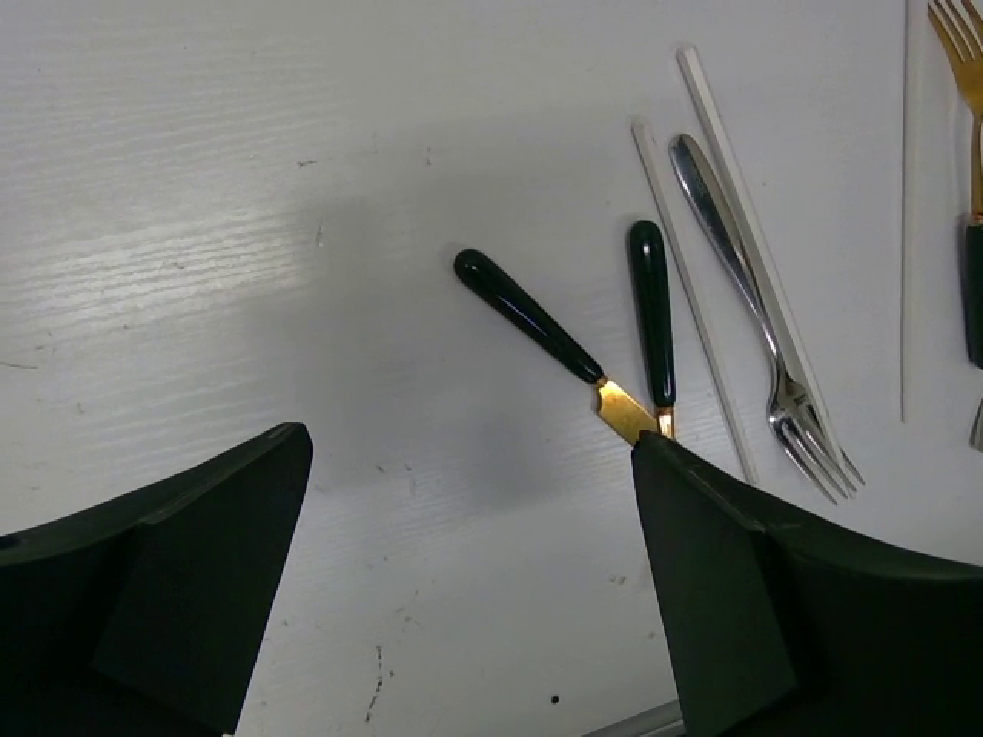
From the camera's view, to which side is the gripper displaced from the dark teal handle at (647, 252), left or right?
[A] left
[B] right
A

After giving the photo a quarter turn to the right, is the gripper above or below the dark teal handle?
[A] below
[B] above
B

